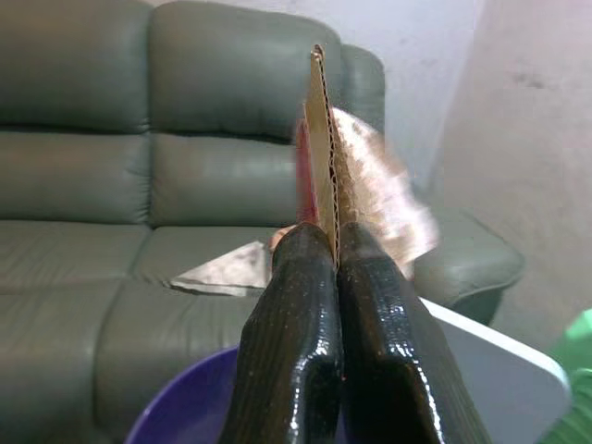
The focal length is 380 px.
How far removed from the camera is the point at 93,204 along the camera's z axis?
37.12 inches

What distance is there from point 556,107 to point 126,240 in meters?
1.156

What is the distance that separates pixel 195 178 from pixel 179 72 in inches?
10.35

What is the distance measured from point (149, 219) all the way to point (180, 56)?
42.0cm

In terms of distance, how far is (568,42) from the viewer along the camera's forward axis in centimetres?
97.5

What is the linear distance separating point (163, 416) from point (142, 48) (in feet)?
2.875

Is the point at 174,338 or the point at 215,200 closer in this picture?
the point at 174,338

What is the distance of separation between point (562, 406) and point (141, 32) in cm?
108.6

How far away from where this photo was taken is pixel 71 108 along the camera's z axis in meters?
0.921

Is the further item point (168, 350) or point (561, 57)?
point (561, 57)

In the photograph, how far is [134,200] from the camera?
0.972 m

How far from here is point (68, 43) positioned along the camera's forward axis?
2.901ft

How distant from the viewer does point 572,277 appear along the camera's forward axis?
0.931 meters

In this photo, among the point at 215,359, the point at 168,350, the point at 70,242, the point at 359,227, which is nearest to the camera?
the point at 359,227

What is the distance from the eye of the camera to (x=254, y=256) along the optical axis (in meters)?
0.888

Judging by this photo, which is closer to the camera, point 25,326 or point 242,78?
point 25,326

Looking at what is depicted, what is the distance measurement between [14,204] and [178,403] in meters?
0.794

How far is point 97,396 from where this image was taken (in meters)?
0.600

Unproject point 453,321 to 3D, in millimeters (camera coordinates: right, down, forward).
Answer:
(189, 126, 447)

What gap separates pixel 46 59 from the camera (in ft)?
2.883

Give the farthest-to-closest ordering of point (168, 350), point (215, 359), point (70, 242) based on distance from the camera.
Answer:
point (70, 242) → point (168, 350) → point (215, 359)

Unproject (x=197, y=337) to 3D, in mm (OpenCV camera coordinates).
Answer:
(-171, 211, 653)

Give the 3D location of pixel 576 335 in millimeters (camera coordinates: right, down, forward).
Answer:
(440, 187, 587)
